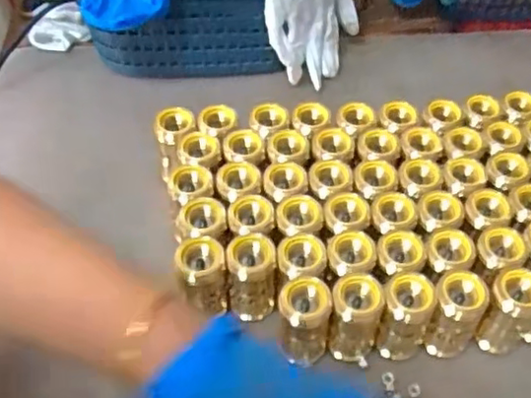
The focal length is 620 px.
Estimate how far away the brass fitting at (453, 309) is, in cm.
40.2
